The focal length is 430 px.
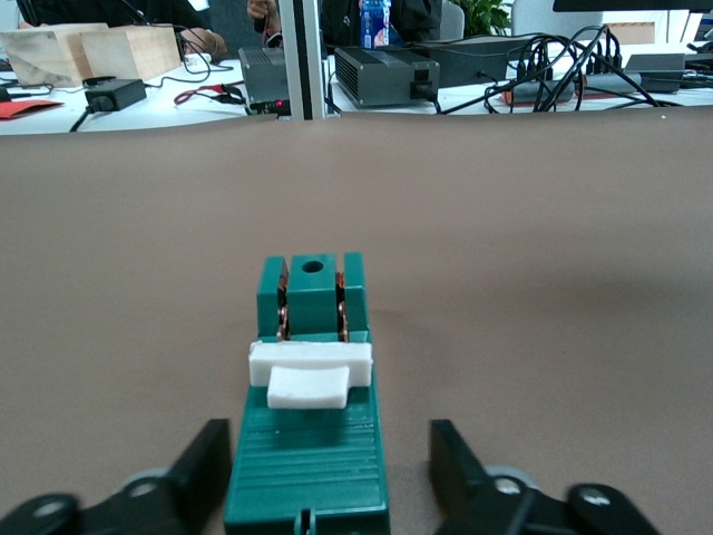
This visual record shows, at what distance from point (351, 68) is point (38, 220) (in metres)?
0.460

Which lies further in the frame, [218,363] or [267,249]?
[267,249]

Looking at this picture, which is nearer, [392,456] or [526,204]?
[392,456]

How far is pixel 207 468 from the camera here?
0.439 feet

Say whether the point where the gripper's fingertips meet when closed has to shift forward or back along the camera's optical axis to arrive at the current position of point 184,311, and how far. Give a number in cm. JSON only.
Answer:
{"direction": "forward", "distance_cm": 6.2}

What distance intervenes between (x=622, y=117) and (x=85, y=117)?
2.317 feet

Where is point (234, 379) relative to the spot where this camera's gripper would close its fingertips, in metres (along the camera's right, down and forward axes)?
(-0.044, -0.016, 0.021)

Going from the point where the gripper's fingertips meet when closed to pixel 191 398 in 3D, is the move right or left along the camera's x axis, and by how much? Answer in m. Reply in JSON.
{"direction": "left", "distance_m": 0.059}

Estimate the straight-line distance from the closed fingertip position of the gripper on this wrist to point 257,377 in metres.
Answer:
0.050

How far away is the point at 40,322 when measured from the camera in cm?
22.2

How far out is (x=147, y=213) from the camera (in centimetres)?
32.9

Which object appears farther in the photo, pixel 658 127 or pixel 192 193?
pixel 658 127

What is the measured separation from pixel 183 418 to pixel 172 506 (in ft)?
0.228

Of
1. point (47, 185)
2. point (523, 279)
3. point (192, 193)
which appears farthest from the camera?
point (47, 185)

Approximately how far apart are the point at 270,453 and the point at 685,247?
0.275m

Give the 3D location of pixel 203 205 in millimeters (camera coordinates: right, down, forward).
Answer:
(-123, -52, 338)

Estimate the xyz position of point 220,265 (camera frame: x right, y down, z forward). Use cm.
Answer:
(-8.6, -0.4, 26.4)

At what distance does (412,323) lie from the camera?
0.213m

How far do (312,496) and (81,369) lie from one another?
0.141 m

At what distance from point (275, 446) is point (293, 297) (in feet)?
0.177

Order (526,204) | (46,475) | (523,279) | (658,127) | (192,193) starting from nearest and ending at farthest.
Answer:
(46,475) → (523,279) → (526,204) → (192,193) → (658,127)

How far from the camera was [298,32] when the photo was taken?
465 mm

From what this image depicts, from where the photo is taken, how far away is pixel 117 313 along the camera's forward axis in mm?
226

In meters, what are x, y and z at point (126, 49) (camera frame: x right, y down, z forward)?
(-0.450, -0.429, 0.823)

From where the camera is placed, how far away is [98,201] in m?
0.353

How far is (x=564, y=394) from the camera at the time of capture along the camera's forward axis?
0.569 ft

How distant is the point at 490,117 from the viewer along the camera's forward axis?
533 millimetres
